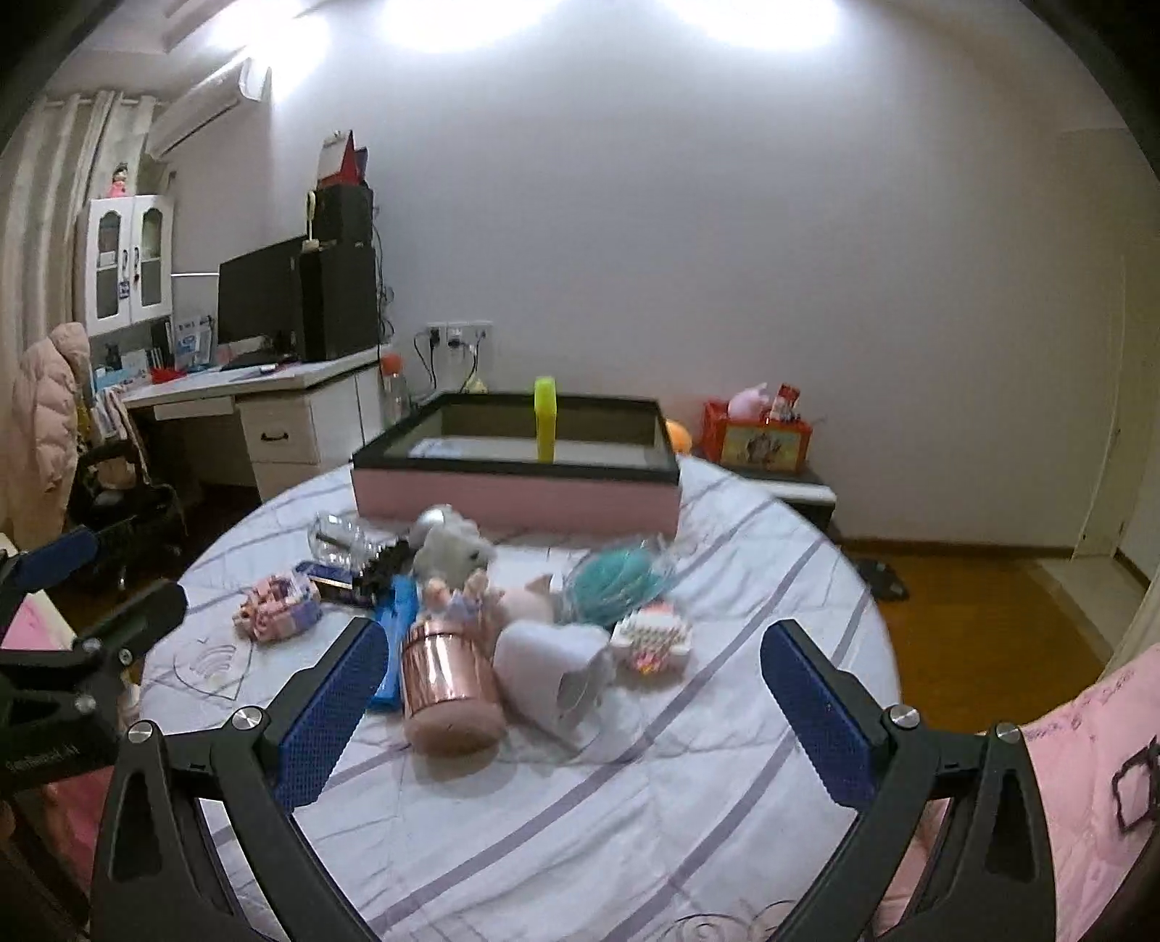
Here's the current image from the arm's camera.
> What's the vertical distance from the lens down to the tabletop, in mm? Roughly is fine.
It's 180 millimetres up.
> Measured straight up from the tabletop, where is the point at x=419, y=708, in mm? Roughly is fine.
It's 32 millimetres up.
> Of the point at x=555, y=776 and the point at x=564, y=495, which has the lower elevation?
It's the point at x=555, y=776.
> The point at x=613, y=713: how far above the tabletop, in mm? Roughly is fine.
Its height is 0 millimetres.
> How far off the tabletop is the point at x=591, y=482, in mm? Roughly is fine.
Its height is 43 millimetres.
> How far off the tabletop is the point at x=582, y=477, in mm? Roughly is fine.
Its height is 46 millimetres.
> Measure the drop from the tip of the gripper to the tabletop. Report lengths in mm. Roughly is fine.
The tips are 91 millimetres up.
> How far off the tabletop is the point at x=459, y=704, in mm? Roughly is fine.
Its height is 30 millimetres.
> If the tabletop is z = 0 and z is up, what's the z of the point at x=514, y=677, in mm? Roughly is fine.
It's 26 millimetres up.
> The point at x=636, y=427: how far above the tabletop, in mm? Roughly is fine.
It's 22 millimetres up.
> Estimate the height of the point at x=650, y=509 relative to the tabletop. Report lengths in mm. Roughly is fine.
It's 23 millimetres up.
